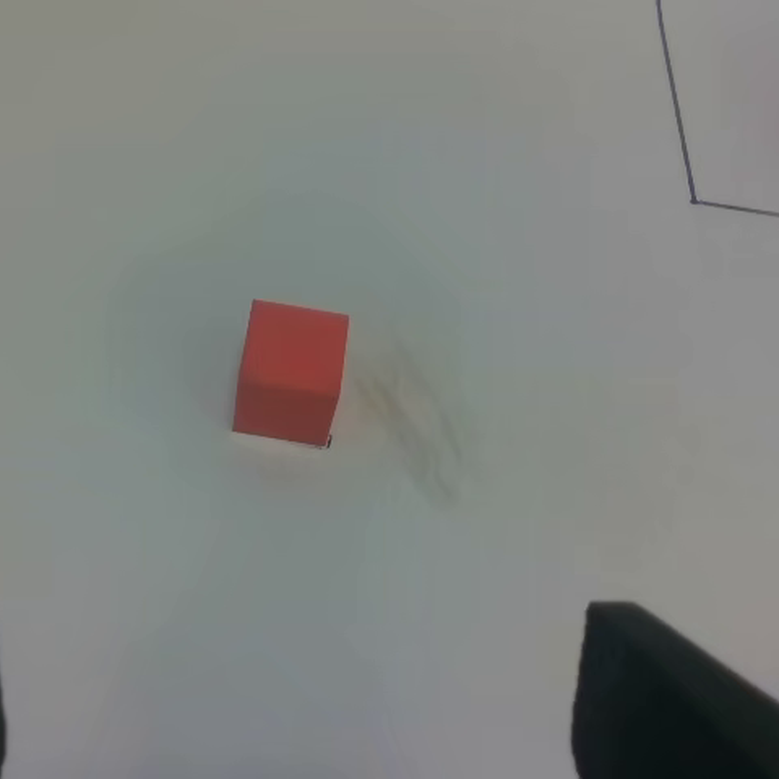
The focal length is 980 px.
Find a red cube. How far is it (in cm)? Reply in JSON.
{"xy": [291, 370], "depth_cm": 36.1}
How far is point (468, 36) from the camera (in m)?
0.554
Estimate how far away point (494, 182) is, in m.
0.491
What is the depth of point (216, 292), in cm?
44.1
